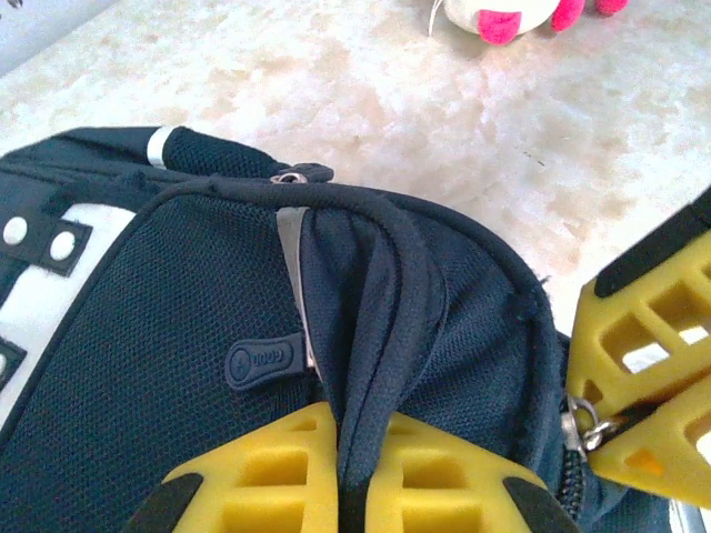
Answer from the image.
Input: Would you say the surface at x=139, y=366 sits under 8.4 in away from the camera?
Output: yes
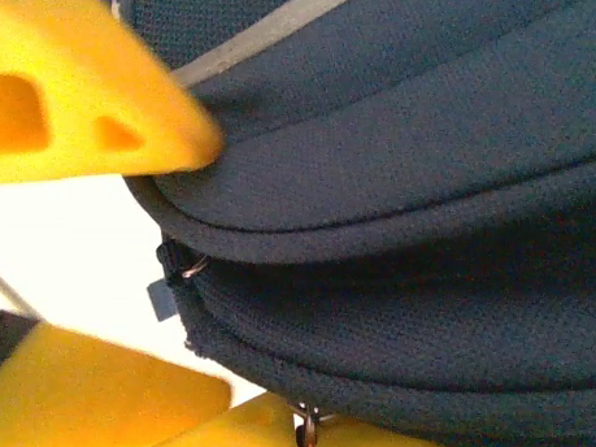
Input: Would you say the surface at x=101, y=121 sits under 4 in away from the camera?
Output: yes
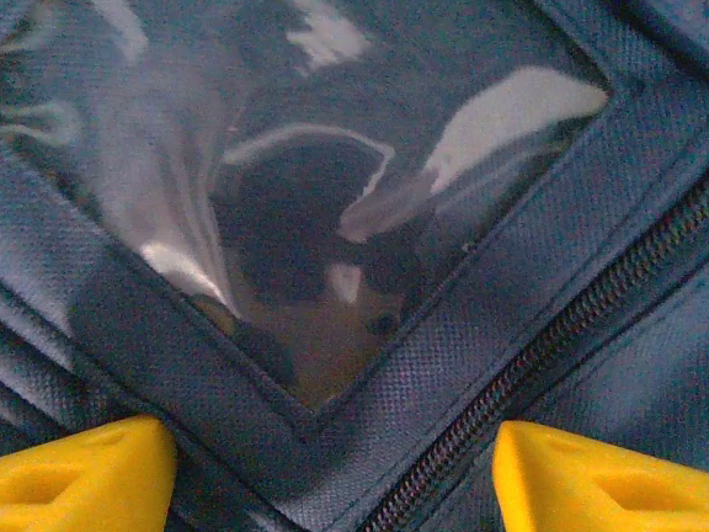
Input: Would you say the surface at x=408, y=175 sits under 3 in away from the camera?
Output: no
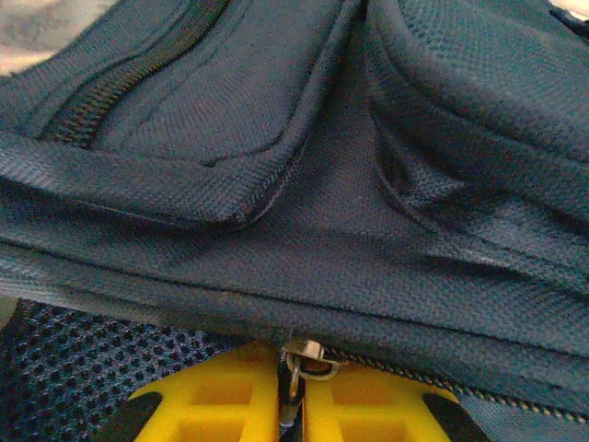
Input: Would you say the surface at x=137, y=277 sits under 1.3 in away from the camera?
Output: no
